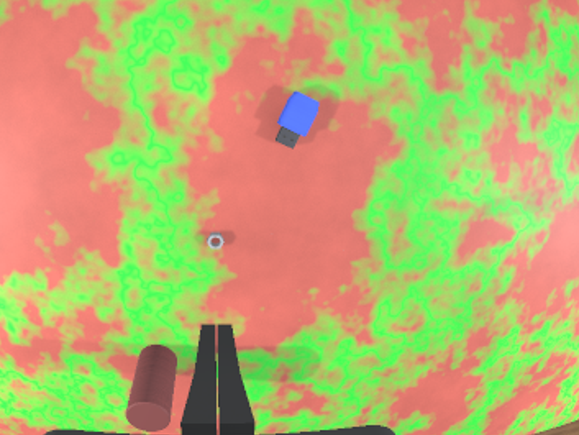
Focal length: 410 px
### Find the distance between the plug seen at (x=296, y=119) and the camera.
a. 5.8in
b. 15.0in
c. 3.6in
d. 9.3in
d. 9.3in

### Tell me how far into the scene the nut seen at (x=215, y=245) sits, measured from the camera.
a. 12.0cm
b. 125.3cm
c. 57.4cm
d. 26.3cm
d. 26.3cm

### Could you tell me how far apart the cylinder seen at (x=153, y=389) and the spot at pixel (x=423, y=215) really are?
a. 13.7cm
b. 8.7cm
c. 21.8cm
c. 21.8cm

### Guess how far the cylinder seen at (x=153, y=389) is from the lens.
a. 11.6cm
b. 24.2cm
b. 24.2cm

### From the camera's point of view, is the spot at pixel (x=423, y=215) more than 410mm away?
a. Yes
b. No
b. No

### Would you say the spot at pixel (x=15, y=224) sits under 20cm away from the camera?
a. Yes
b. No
b. No

